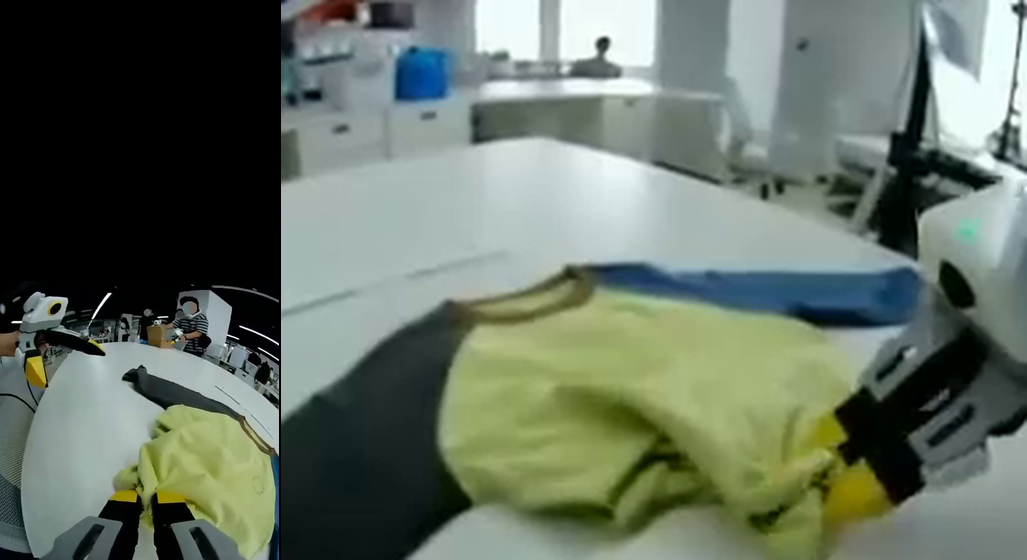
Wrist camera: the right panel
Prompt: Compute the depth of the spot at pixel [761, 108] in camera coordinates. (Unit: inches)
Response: 176.6 inches

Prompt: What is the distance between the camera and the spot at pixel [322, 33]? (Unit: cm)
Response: 480.3 centimetres

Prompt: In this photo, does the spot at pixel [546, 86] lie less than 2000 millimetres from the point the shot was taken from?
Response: no

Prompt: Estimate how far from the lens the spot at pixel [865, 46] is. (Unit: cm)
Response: 425.8 centimetres

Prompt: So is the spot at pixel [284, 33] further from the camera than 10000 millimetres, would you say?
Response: no

